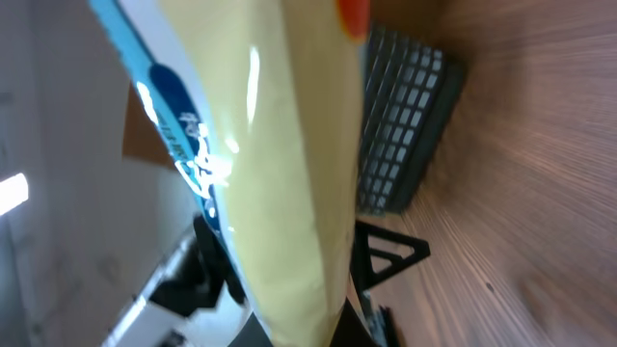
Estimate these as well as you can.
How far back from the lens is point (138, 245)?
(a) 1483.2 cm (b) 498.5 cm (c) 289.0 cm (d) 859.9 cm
c
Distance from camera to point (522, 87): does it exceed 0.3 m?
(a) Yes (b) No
a
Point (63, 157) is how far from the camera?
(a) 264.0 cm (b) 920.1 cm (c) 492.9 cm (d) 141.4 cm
a
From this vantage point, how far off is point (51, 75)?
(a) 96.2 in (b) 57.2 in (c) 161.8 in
a
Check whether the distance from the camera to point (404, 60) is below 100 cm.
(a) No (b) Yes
b
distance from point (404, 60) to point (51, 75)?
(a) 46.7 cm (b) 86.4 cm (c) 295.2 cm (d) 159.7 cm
c
